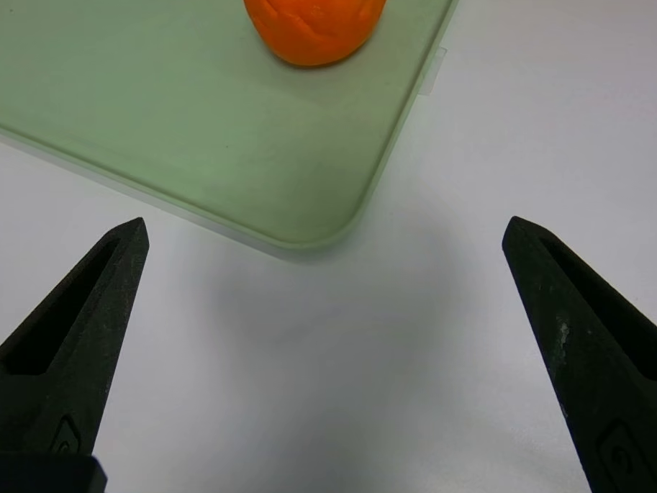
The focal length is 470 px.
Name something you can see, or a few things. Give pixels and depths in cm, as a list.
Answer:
- orange [315,24]: 21.7 cm
- green tray [144,113]: 27.1 cm

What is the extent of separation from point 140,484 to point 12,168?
205mm

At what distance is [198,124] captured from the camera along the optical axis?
0.265m

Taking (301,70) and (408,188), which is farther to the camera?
(301,70)

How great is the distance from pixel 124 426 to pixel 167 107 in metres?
0.180

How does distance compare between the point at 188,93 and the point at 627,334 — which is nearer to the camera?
the point at 627,334

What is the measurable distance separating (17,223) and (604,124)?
325 millimetres

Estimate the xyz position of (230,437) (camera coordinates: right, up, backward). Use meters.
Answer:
(-0.047, -0.091, -0.218)

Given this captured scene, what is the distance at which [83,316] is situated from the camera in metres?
0.084

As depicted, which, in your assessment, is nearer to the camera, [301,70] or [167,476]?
[167,476]

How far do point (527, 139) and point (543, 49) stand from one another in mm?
54

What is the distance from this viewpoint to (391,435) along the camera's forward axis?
0.693 feet

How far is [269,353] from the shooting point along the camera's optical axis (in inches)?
8.92

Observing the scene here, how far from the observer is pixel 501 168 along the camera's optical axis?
0.791ft

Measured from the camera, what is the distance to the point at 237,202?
24.9cm

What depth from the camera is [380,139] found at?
0.823ft

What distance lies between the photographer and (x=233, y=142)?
0.852 ft

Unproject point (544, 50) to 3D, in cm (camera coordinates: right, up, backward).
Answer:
(11.2, 10.3, -25.7)
